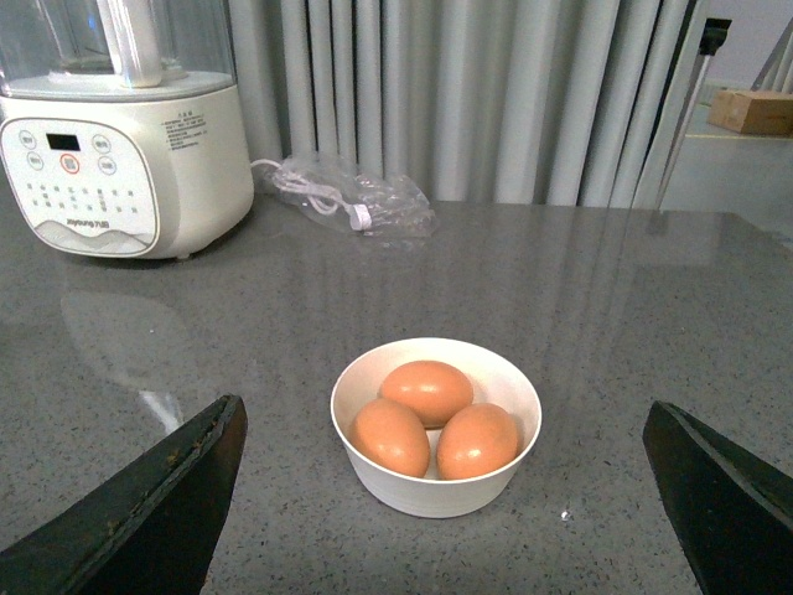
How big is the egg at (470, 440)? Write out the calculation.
True size ≈ 4.4 cm
Opposite edges: (437, 447), (516, 432)
Size in pixels = √((516 - 437)² + (447 - 432)²) = 80 px
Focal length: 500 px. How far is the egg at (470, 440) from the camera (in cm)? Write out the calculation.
Distance = focal length · true size / size in pixels = 500 · 4.4 / 80 = 27.5 cm
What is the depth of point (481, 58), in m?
0.65
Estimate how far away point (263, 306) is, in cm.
46.0
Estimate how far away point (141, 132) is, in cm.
43.9
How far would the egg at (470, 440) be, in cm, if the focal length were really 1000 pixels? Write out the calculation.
Distance = focal length · true size / size in pixels = 1000 · 4.4 / 80 = 55.0 cm
